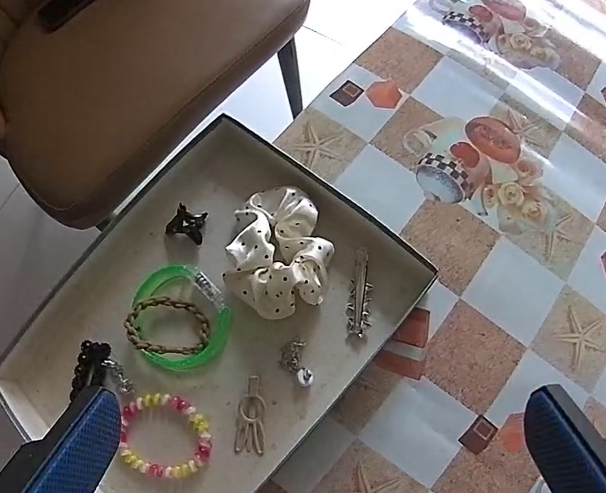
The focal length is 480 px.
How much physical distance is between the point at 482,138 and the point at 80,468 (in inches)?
15.04

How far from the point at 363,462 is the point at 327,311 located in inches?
4.32

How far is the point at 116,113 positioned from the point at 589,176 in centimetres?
53.8

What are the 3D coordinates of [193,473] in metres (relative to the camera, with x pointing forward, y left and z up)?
(0.305, 0.078, -0.159)

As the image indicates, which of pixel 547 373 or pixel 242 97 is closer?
pixel 547 373

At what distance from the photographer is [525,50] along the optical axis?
410 millimetres

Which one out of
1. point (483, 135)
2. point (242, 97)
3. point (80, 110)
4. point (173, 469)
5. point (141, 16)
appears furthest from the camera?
point (242, 97)

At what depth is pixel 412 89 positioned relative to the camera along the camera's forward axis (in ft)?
1.324

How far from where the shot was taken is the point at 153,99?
568mm

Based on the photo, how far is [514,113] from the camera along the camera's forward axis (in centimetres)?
39.0

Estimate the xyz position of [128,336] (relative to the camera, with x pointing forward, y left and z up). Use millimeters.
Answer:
(320, 123, -63)

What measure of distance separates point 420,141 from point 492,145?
63 mm

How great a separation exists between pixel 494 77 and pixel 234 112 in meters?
0.742

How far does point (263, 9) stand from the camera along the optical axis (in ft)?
2.006

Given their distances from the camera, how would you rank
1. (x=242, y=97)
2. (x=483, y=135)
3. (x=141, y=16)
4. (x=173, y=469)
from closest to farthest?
(x=173, y=469), (x=483, y=135), (x=141, y=16), (x=242, y=97)

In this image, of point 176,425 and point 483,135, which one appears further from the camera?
point 483,135

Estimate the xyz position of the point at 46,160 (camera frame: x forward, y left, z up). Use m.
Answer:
(0.552, 0.332, 0.112)

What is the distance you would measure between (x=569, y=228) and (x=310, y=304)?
22.1 cm

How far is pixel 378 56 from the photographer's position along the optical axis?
41.8cm

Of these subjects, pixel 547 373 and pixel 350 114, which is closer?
pixel 547 373

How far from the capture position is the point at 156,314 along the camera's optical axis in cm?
34.6

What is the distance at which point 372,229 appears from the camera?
33.6cm

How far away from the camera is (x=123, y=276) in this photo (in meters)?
0.361
